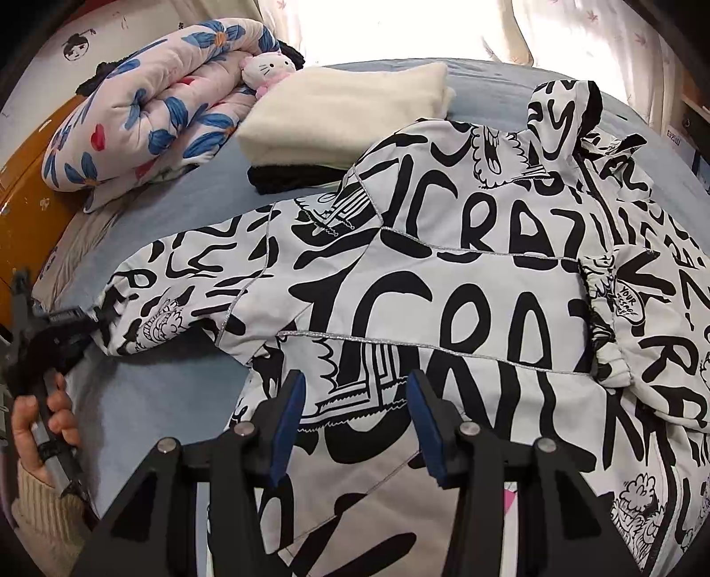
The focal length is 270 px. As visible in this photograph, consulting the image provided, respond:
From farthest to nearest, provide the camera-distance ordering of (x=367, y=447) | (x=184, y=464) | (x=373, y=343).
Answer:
(x=373, y=343) → (x=367, y=447) → (x=184, y=464)

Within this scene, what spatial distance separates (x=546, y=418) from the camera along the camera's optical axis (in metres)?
0.127

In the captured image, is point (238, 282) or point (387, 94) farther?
point (387, 94)

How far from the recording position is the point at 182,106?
0.377 metres

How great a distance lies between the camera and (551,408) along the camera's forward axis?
0.128m

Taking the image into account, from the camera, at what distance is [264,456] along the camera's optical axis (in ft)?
0.221

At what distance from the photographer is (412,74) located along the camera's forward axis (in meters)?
0.297

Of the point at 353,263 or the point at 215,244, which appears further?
the point at 215,244

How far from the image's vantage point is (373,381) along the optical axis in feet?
0.535

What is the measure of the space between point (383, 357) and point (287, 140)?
272 mm

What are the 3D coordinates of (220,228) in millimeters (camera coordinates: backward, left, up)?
(-305, 171, 97)

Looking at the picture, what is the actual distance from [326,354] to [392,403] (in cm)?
5.3

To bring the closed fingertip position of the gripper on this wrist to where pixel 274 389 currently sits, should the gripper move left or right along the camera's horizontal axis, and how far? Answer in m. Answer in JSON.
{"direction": "left", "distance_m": 0.053}

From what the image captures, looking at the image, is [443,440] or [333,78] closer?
[443,440]

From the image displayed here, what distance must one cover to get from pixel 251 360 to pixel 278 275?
7.3cm

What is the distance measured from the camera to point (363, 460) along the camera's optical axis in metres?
0.140

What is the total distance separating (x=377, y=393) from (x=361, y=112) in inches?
12.21

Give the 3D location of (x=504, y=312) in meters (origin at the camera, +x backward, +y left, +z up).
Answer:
(-0.178, -0.108, -0.005)

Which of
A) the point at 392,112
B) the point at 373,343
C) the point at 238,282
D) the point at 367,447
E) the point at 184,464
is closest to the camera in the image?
the point at 184,464

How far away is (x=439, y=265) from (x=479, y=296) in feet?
0.129

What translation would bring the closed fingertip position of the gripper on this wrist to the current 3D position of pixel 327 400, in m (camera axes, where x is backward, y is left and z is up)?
(-0.036, 0.019, -0.023)

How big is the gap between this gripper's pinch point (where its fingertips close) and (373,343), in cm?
4.4

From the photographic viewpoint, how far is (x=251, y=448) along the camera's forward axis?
6.9 centimetres

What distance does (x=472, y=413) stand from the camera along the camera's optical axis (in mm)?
141

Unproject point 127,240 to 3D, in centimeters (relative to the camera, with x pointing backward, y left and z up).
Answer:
(-40.3, 47.0, 13.4)

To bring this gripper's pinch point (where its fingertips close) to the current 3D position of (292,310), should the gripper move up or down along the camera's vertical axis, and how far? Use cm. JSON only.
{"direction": "up", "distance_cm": 3.4}

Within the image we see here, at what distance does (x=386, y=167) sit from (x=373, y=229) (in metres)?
0.068
